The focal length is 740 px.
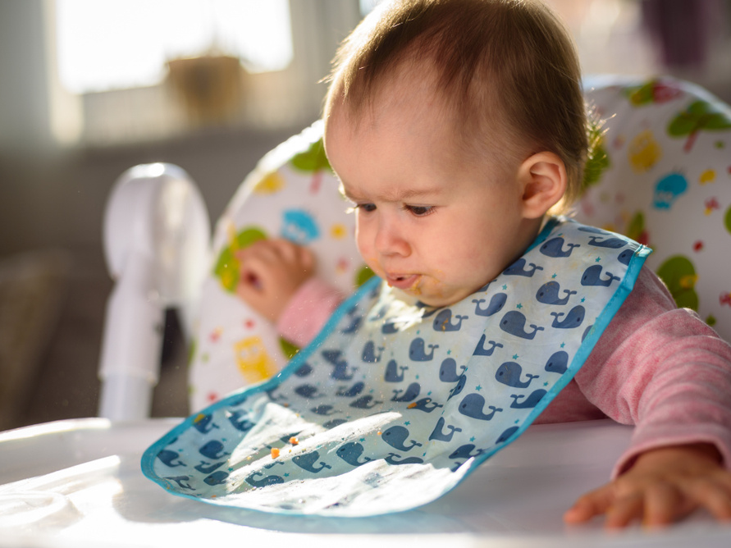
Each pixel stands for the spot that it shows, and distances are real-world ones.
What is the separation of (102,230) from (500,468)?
6.24 ft

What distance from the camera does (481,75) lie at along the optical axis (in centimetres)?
56

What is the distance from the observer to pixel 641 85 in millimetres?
832

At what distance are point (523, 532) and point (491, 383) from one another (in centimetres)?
15

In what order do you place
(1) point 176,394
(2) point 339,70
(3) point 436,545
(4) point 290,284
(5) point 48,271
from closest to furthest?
(3) point 436,545
(2) point 339,70
(4) point 290,284
(1) point 176,394
(5) point 48,271

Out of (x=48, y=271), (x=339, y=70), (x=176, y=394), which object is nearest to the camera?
(x=339, y=70)

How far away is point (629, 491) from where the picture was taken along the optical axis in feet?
1.16

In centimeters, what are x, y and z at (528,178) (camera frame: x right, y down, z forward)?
(13, -8, 59)

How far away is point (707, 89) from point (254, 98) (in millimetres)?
1131

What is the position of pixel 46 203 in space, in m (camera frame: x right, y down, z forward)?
(-0.96, -0.21, 2.24)

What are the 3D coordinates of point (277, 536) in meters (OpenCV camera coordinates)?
(-0.05, 0.14, 0.39)

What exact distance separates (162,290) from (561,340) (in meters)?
0.47

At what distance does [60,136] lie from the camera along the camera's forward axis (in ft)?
7.26

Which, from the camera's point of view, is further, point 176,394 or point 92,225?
point 92,225

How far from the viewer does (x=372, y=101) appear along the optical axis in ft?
1.86

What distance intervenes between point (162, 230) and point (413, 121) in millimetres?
382

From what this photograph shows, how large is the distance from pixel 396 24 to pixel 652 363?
32 centimetres

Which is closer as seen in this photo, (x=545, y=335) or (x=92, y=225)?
(x=545, y=335)

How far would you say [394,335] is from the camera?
0.66 metres

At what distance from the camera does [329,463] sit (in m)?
0.51

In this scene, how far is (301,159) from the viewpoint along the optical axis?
882 mm

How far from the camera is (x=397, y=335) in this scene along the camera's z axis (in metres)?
0.66

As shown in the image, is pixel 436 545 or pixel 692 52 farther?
pixel 692 52
